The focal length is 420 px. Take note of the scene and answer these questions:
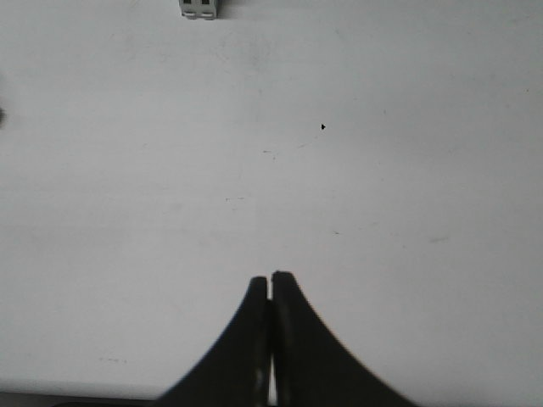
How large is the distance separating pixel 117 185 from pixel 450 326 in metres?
0.291

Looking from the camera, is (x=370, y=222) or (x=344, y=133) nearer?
(x=370, y=222)

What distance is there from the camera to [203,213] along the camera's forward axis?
0.350m

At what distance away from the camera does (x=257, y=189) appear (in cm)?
35.9

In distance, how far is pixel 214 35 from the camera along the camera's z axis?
16.51 inches

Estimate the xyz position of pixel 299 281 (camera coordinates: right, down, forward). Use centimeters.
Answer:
(2.4, 7.0, 33.0)

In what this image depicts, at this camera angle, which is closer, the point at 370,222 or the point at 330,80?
the point at 370,222

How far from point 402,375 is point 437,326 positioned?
46 mm

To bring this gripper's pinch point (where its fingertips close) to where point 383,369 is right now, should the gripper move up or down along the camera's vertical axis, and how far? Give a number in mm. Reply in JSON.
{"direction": "down", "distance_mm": 97}

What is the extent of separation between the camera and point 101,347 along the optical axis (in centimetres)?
30.9

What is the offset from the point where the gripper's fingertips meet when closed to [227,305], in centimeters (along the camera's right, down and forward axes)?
(-3.4, 5.4, 20.6)

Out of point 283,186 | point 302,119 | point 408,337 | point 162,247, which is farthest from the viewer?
point 302,119

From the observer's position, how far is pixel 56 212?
347 mm

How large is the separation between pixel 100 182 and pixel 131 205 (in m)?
0.035

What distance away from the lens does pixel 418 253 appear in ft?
1.120

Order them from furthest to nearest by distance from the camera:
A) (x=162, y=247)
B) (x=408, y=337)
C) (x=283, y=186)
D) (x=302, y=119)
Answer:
(x=302, y=119), (x=283, y=186), (x=162, y=247), (x=408, y=337)

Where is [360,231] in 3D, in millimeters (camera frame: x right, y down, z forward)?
(76, 32, 347)

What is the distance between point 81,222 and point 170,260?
0.081m

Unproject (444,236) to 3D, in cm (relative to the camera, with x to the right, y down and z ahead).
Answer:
(14.5, 3.6, 34.7)

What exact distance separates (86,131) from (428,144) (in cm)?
30.8

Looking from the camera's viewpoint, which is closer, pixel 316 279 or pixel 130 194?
pixel 316 279

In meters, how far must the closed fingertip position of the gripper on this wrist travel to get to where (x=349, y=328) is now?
0.222

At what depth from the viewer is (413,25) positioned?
43.1cm

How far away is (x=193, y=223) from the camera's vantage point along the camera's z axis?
34.6 cm

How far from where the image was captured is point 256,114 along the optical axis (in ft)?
1.267

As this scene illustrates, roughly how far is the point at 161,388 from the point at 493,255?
0.908 feet

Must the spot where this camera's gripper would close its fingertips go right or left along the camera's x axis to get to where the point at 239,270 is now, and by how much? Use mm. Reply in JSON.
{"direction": "left", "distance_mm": 26}
